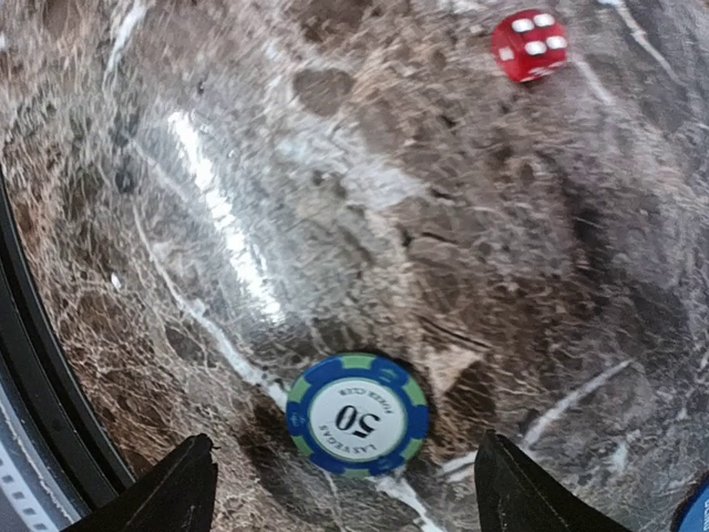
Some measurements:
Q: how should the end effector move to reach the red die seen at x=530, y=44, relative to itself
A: 5 cm right, then 10 cm up, then 3 cm forward
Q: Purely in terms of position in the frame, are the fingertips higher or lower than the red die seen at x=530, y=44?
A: lower
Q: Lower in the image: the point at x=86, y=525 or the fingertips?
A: the point at x=86, y=525
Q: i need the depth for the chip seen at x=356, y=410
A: 10 cm
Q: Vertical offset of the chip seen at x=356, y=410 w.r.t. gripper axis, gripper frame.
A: 1 cm up
